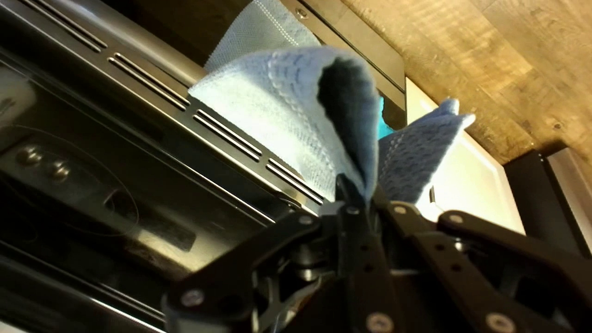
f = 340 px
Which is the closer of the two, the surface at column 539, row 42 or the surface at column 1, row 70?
surface at column 1, row 70
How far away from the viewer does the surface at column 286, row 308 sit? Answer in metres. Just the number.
0.116
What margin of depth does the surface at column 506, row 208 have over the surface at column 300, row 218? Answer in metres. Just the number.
1.067
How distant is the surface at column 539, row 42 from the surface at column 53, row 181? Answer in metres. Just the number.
1.426
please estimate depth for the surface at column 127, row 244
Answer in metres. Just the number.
0.853
